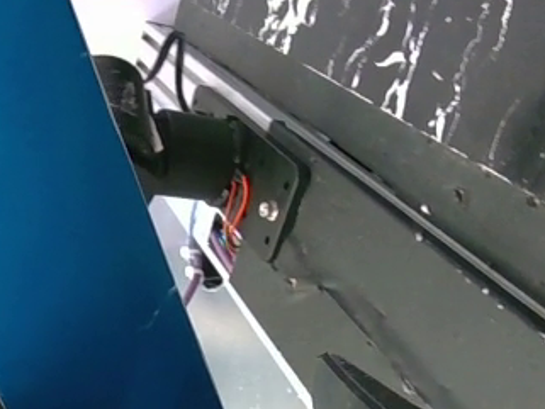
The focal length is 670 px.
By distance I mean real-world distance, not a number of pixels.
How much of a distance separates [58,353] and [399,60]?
307 mm

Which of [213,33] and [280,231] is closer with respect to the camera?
[280,231]

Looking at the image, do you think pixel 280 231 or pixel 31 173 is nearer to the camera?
pixel 31 173

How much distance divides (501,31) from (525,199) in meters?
0.08

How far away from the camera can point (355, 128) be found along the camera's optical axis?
0.41m

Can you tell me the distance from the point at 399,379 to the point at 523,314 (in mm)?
74

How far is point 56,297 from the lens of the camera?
0.322ft

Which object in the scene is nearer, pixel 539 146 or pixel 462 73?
pixel 539 146

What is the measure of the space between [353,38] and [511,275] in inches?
7.09

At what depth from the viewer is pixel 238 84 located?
0.54 metres

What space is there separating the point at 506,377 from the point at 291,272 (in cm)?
17.3

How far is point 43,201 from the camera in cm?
9.5

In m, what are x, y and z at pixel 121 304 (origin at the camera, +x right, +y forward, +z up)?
(-0.024, 0.101, -0.016)

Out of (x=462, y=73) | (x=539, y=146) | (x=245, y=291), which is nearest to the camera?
(x=539, y=146)

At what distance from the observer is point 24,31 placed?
0.294 ft

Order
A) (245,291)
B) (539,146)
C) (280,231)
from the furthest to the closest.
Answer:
1. (245,291)
2. (280,231)
3. (539,146)

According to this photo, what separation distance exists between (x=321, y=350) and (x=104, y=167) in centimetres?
31.1

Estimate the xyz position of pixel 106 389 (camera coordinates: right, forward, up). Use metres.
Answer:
(-0.027, 0.103, -0.030)

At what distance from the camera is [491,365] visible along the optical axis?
0.29 metres

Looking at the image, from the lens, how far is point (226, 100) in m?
0.55

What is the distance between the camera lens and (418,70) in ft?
1.18

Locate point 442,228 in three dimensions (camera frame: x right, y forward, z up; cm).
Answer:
(8.2, 33.9, -1.3)

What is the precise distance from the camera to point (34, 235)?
0.10m
